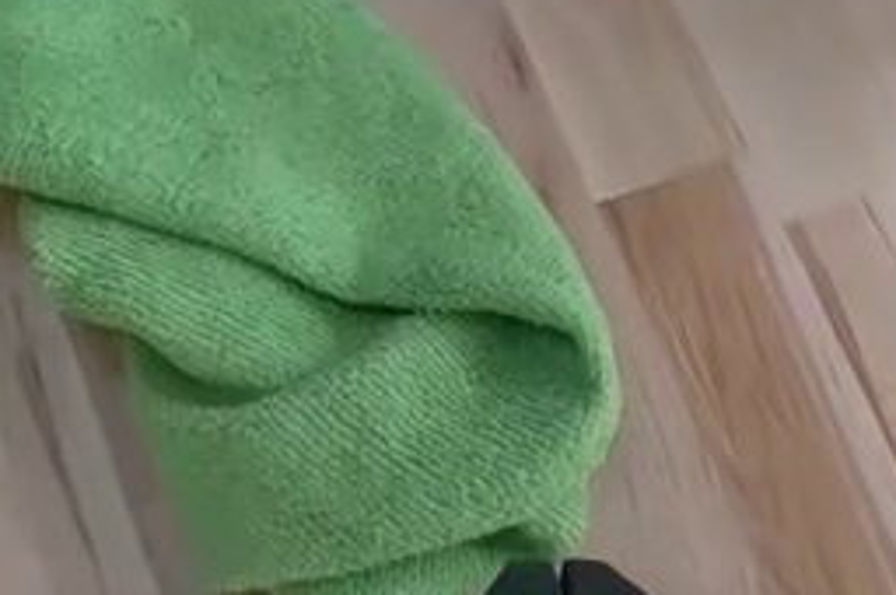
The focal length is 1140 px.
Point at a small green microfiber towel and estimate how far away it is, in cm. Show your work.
Position in the image: (288, 222)
Edges: (61, 304), (418, 57)
Span in pixels = sqrt((418 - 61)^2 + (304 - 57)^2) = 434 px
Physical span: about 10.0 cm
Distance = focal length * physical span / span in pixels = 1140 * 10.0 / 434 = 26.3 cm
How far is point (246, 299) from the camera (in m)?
0.239
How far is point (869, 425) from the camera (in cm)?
28.2
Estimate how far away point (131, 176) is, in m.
0.238
